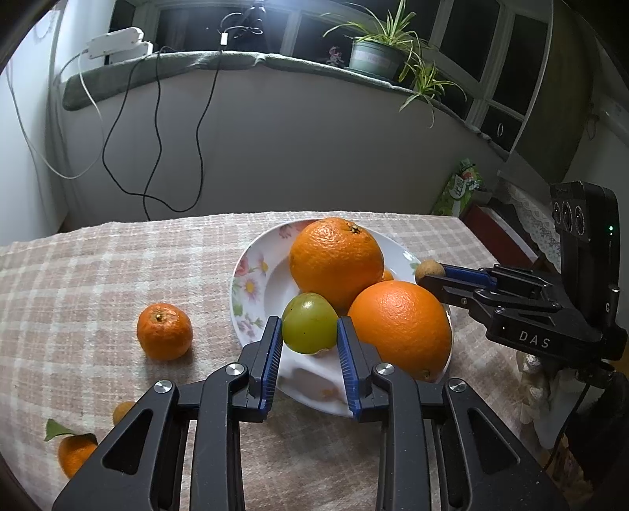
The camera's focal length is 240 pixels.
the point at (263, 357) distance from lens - 9 cm
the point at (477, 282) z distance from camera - 16 cm
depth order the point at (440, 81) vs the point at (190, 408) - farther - the point at (440, 81)
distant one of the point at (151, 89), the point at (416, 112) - the point at (416, 112)
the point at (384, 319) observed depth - 12 cm
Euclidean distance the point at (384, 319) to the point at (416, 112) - 64 cm
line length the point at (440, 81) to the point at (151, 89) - 55 cm
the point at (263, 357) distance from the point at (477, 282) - 17 cm
